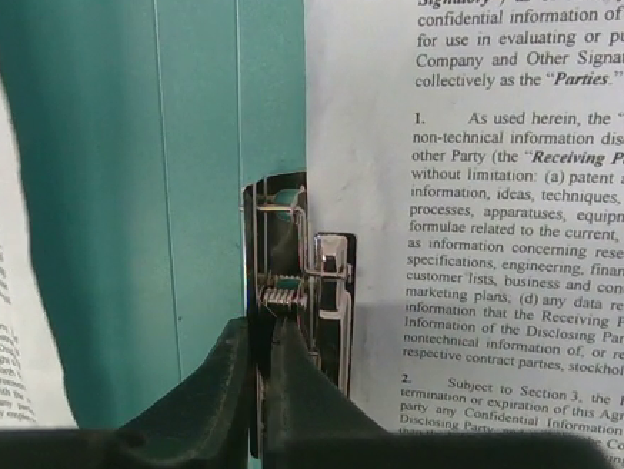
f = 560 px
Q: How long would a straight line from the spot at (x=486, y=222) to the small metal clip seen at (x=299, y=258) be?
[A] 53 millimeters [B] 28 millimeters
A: [A] 53 millimeters
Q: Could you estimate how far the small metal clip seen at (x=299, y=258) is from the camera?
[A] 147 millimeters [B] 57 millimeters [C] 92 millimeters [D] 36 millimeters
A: [A] 147 millimeters
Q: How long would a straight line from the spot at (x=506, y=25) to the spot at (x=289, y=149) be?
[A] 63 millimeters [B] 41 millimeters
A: [A] 63 millimeters
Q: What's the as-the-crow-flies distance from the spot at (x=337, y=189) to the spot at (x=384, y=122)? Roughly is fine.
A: 21 millimeters
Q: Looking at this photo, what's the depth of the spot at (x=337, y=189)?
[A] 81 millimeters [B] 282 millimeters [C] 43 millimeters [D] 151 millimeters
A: [D] 151 millimeters
